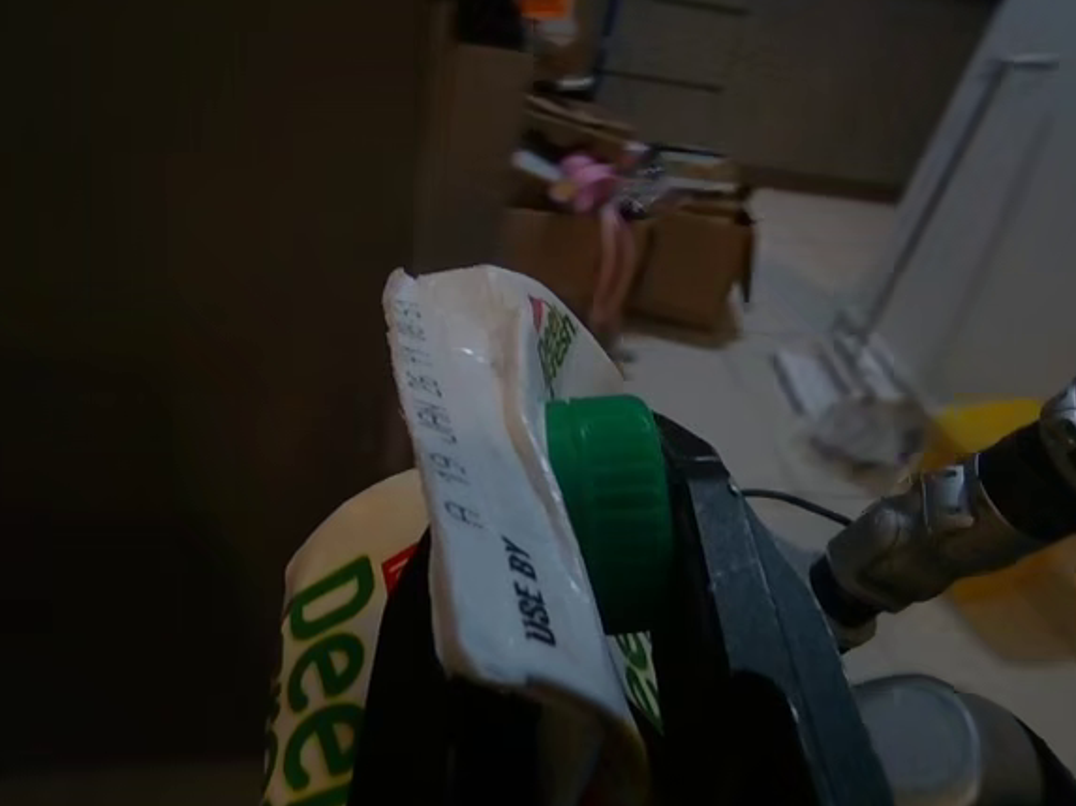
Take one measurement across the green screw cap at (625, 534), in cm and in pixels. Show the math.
Actual size ≈ 2.5 cm
Edge pixels: (594, 397), (647, 628)
Size in the image = √((647 − 594)² + (628 − 397)²) = 237 px
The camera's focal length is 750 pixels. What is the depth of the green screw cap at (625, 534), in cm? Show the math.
Depth = focal length × actual size / size in the image = 750 × 2.5 / 237 = 7.9 cm
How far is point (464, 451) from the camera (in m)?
0.07
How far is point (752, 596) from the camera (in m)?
0.07
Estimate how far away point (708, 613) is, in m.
0.07
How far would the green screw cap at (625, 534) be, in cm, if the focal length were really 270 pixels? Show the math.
Depth = focal length × actual size / size in the image = 270 × 2.5 / 237 = 2.8 cm
